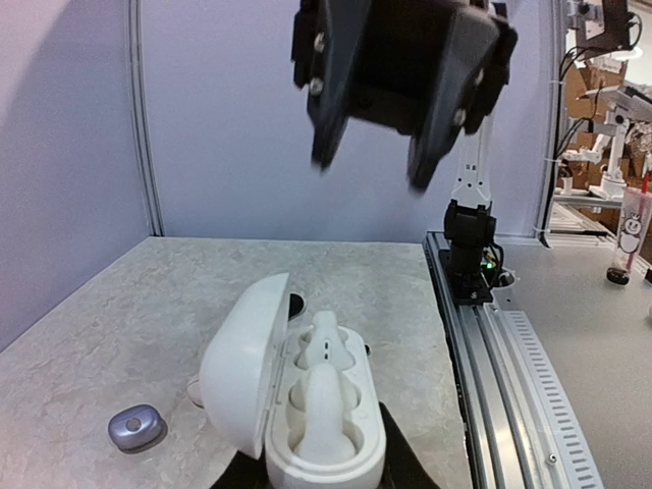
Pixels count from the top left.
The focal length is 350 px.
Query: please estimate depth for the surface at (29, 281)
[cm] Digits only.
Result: 48.7
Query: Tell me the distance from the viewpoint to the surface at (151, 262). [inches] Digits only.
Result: 28.2
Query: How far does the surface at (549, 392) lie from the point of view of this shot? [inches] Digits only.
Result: 13.0
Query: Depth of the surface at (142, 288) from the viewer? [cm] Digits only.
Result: 60.8
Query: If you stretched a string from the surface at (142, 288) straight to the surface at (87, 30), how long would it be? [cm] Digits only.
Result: 60.0
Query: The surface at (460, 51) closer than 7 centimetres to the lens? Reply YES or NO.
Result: NO.
